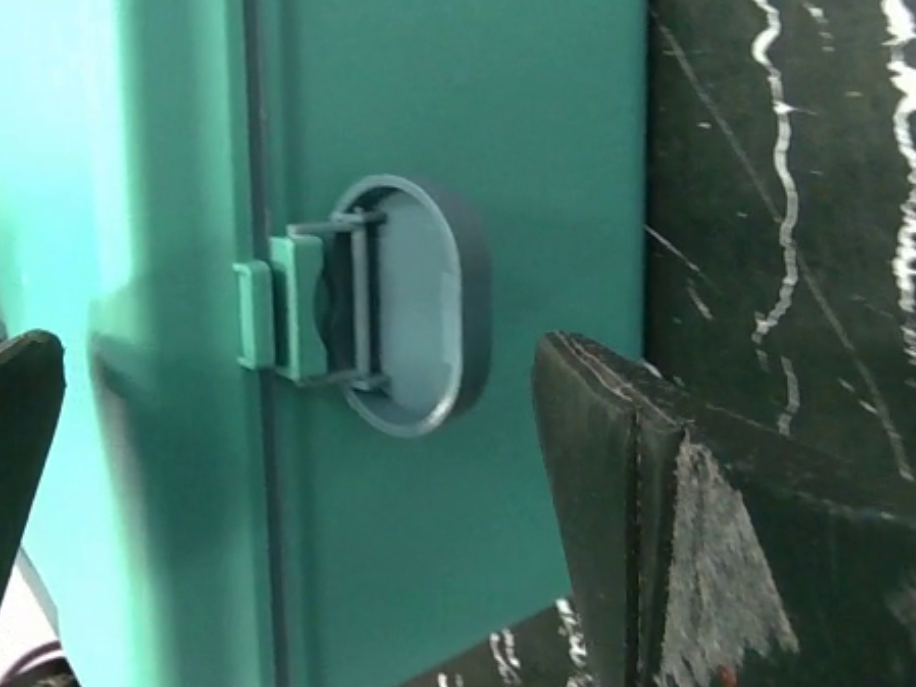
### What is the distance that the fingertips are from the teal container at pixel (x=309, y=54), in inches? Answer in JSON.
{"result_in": 2.2}

